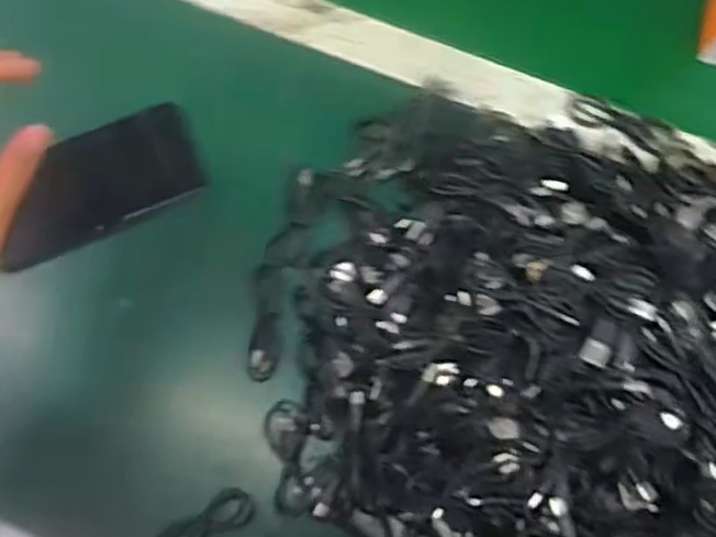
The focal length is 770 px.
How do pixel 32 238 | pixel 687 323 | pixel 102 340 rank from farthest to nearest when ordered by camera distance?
pixel 102 340 > pixel 32 238 > pixel 687 323

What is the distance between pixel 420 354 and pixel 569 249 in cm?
11.4

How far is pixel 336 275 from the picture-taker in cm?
51.4

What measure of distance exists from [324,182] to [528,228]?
0.472ft

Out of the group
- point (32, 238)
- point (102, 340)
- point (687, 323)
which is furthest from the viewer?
point (102, 340)

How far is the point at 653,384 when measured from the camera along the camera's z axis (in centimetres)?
45.2

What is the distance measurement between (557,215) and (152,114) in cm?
27.9

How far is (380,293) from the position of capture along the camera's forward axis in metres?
0.508

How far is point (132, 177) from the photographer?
53.5 centimetres

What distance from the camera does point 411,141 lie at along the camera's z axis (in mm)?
532

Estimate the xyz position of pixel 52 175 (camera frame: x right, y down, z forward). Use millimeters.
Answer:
(-202, -62, 497)

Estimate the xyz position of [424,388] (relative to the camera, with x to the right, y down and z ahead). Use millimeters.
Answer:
(40, 72, 469)

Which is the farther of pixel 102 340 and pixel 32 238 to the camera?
pixel 102 340

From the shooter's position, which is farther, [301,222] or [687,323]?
[301,222]

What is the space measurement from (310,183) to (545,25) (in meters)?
0.231

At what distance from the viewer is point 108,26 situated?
0.543m

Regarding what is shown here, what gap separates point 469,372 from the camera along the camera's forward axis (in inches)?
18.80

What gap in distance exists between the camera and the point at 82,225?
1.727 feet

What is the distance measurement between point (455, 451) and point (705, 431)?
141mm

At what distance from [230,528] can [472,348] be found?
0.633 feet

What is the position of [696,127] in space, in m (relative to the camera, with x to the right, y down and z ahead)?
(0.308, -0.128, 0.719)

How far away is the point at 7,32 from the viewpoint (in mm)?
529
